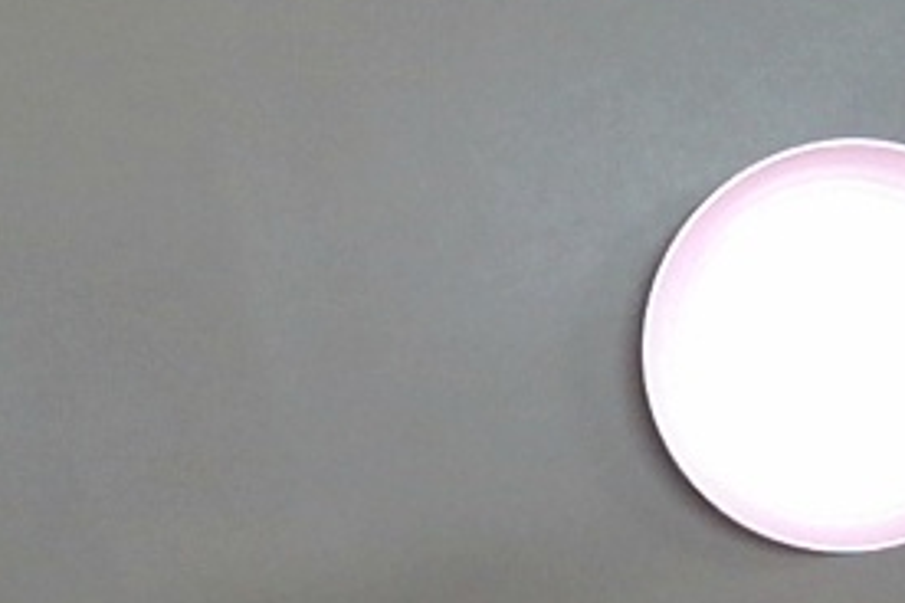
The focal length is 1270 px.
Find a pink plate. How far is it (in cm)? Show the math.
Location: (847, 335)
Edge pixels: (849, 139), (849, 548)
Apparent size = 548 − 139 = 409 px
True size ≈ 19.5 cm
Distance from the camera = focal length × true size ÷ apparent size = 1270 × 19.5 ÷ 409 = 60.6 cm
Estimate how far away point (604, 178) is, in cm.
62.1
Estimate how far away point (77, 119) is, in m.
0.627
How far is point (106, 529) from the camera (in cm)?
64.6
